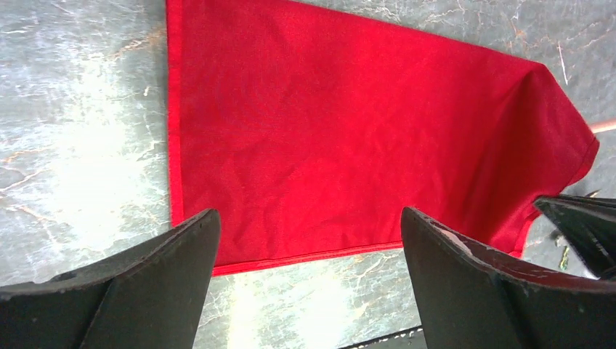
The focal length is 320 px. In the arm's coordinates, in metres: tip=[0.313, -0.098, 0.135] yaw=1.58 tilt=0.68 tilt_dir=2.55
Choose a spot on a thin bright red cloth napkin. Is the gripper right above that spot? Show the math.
Thin bright red cloth napkin: pixel (349, 118)
Where the gripper would land: (246, 152)
Gap right in the image ≈ 0.095 m
Gap up in the image ≈ 0.021 m
Image right, in the arm's axes = (cos(yaw), sin(yaw)) = (cos(1.58), sin(1.58)) = (-0.009, 1.000)
Image up, in the arm's axes = (-sin(yaw), cos(yaw)) = (-1.000, -0.009)
Move = gap right × image right + gap up × image up = 0.095 × (-0.009, 1.000) + 0.021 × (-1.000, -0.009) = (-0.022, 0.095) m
Target = tip + move = (0.313, -0.098) + (-0.022, 0.095) = (0.291, -0.003) m
Length of the move = √((-0.022)² + 0.095²) = 0.098 m
Lined up (within 0.02 m)? 0.098 ≥ 0.02, so no
